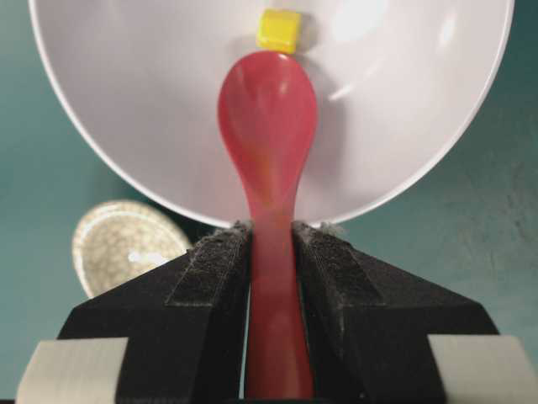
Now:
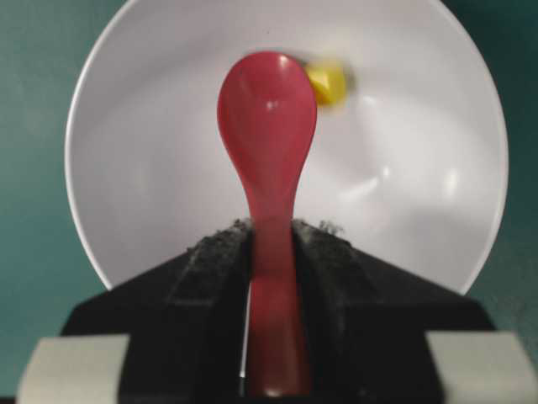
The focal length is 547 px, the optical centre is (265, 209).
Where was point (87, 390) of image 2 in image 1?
on the gripper
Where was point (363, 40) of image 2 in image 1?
out of view
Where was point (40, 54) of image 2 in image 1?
out of view
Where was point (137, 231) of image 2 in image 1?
[110, 73]
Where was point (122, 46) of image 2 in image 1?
out of view
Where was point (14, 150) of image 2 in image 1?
out of view
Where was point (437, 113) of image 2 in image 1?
out of view
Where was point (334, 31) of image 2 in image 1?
out of view
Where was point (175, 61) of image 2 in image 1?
out of view
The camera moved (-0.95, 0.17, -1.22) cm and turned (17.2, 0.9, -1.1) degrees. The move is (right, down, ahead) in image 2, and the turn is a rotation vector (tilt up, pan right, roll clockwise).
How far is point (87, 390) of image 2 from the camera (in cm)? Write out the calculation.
In image 1: it moves with the camera, so can't triangulate
Depth ≈ 7.1 cm
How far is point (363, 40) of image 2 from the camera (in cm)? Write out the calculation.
In image 1: out of view, so can't triangulate
Depth ≈ 22.3 cm
